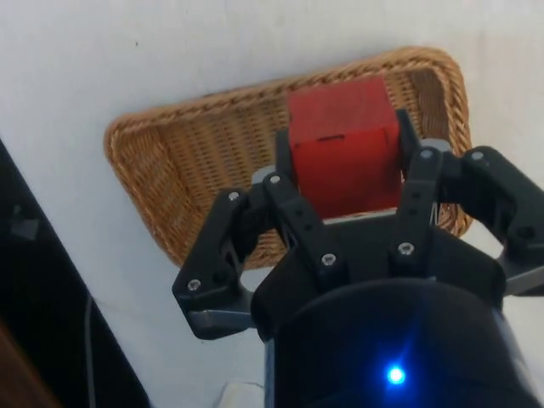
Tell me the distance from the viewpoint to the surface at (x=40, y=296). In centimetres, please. Looks like 76.6 cm.
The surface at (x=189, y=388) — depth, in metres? Approximately 0.769 m.
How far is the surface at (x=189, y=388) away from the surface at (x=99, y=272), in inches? ~9.7 in
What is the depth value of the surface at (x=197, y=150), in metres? I'd estimate 0.497 m.
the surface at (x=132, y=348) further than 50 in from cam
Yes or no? no
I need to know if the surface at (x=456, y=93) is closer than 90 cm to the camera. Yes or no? yes
